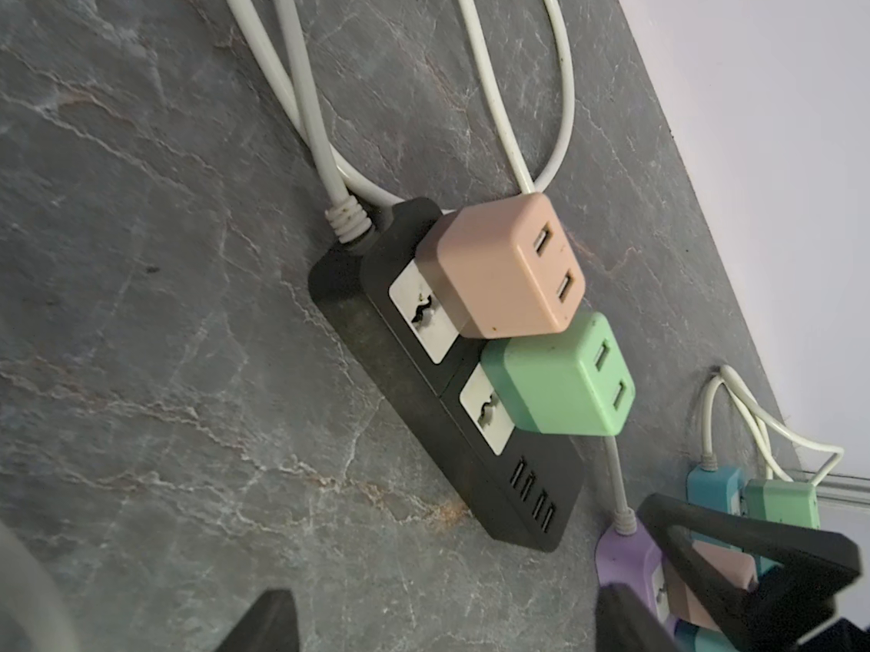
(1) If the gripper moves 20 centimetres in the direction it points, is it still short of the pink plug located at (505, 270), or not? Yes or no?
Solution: No
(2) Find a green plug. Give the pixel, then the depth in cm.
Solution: (564, 382), 19 centimetres
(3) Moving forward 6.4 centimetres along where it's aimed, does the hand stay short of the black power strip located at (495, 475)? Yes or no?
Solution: Yes
